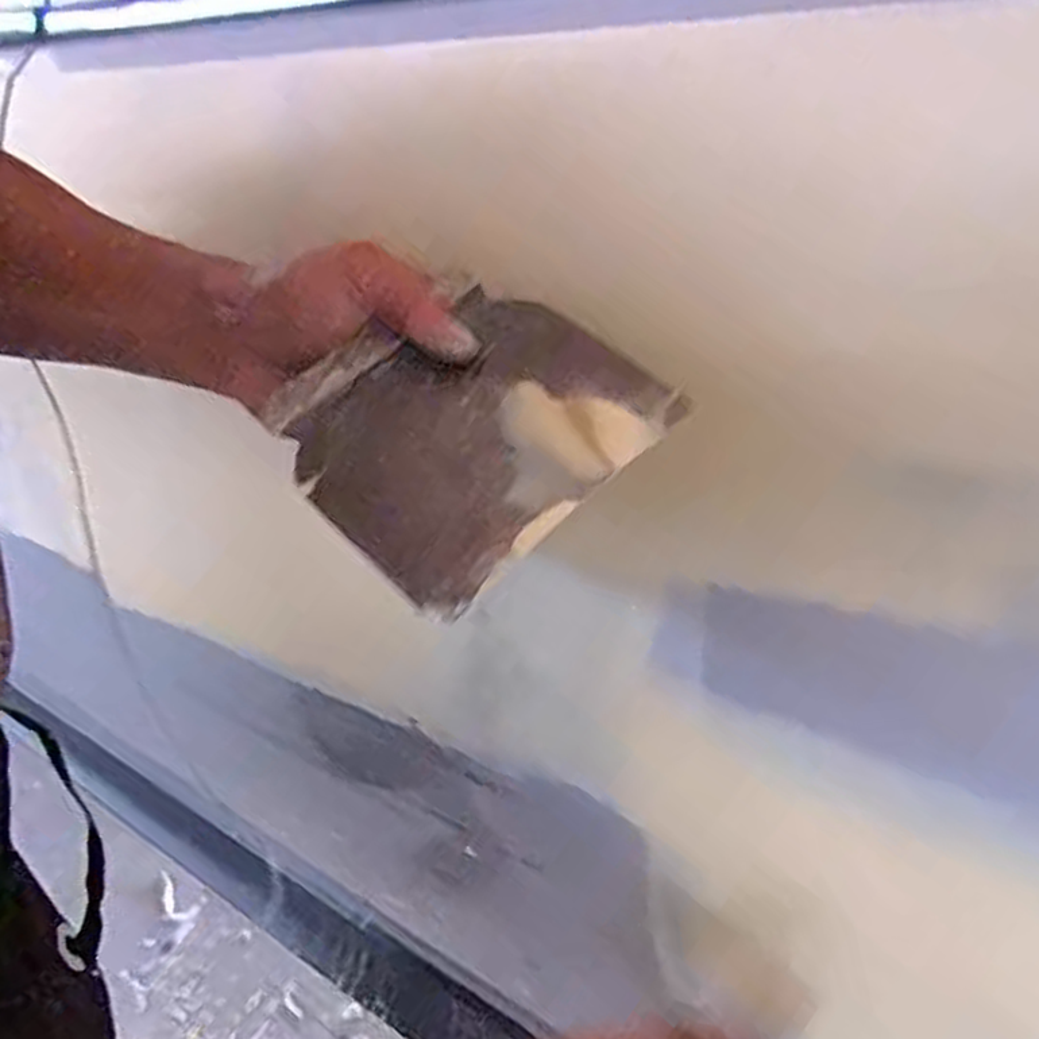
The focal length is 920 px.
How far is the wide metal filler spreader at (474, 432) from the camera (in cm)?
32.3
